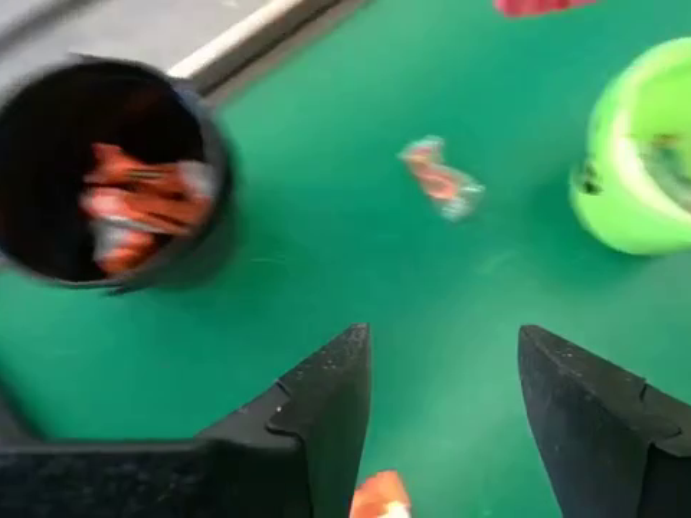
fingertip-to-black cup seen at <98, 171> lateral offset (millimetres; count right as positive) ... -245
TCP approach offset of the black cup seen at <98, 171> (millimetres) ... 258
